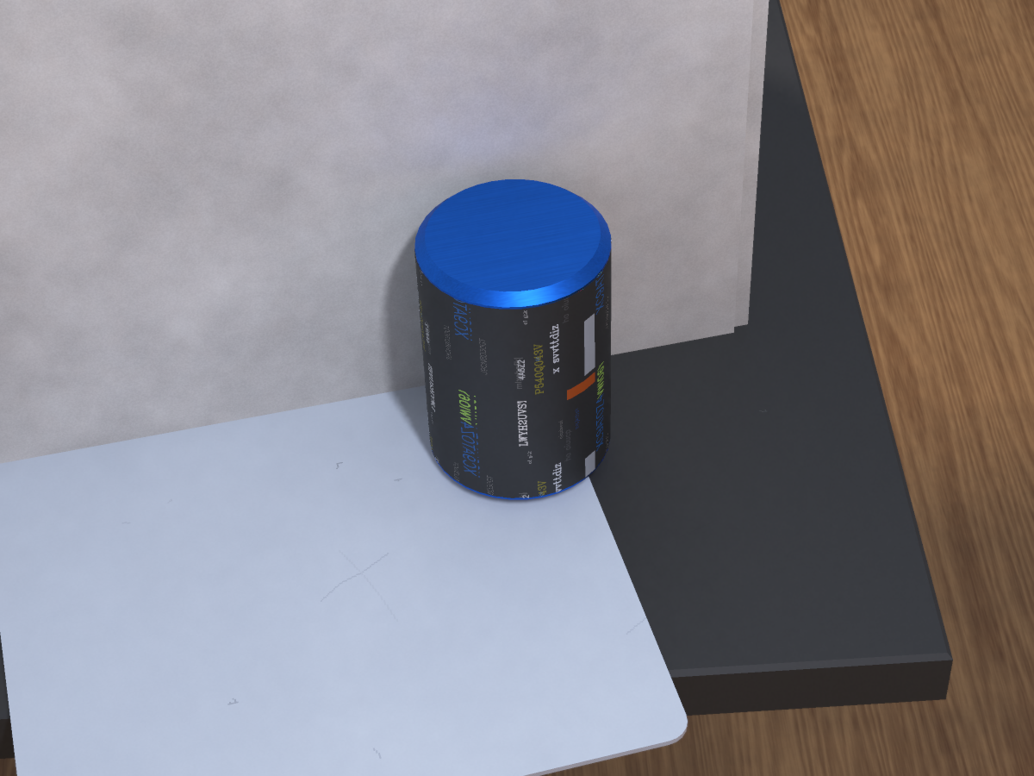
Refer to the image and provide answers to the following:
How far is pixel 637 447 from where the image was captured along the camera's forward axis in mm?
865

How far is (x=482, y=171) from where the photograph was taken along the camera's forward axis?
2.697 feet

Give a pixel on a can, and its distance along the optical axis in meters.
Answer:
(516, 337), 0.777 meters

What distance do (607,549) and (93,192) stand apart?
0.782ft

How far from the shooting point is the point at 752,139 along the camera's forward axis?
0.85 m

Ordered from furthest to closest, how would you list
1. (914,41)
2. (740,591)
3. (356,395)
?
1. (914,41)
2. (356,395)
3. (740,591)

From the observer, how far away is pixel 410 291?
0.85 metres

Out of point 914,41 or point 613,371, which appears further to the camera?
point 914,41

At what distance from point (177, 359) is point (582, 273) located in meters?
0.18

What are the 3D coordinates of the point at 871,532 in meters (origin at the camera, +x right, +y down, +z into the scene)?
(0.139, 0.057, 0.828)

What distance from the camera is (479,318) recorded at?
0.77 meters

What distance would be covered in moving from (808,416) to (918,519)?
44.78 inches

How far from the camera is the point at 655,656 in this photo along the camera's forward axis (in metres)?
0.78

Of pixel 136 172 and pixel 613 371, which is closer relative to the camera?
pixel 136 172

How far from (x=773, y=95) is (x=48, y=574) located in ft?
1.43

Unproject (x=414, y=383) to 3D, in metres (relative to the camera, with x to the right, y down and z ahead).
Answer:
(-0.043, -0.002, 0.890)

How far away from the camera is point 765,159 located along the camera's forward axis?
3.286ft

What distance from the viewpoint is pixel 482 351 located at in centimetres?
78.5
